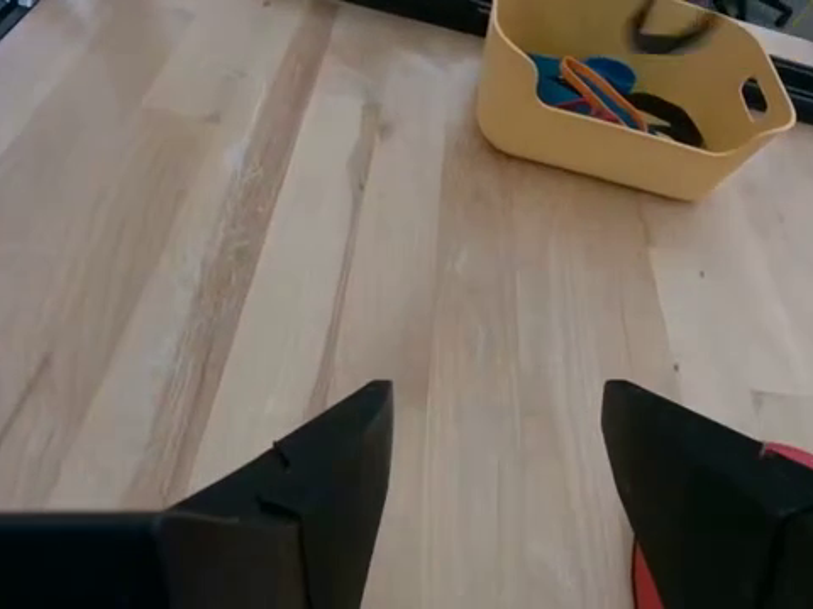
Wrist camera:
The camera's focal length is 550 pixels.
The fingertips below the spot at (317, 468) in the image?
No.
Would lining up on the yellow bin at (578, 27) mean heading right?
Yes
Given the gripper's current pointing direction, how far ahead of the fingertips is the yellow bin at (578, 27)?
Estimated 14.9 inches.
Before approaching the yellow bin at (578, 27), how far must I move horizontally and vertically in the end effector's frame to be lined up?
Move the gripper 3.7 inches right and 4.3 inches up.
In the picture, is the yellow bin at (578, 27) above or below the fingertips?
In the picture, the yellow bin at (578, 27) is above the fingertips.
